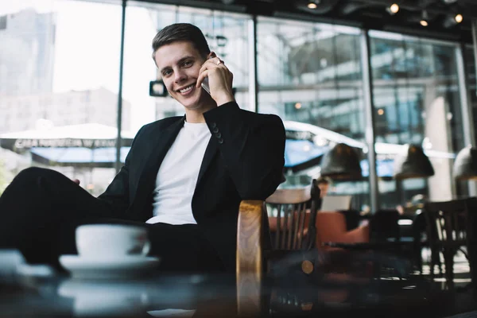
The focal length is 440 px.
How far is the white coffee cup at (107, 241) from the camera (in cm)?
41.7
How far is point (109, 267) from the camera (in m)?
0.391
